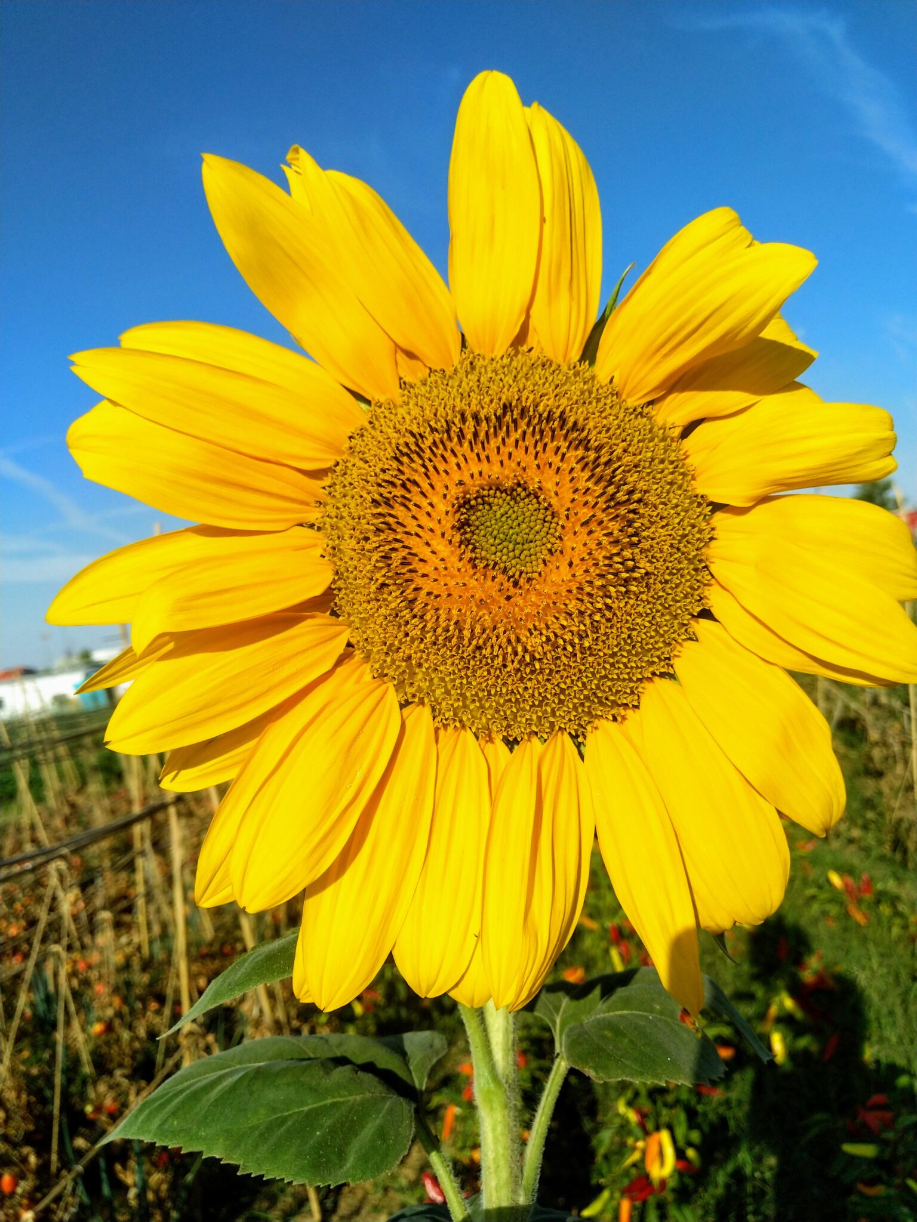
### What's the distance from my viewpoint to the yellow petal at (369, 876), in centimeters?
28

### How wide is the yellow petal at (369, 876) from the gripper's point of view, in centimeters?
2

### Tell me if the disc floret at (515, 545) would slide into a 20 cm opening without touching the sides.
yes

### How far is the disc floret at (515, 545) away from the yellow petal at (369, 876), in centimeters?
10

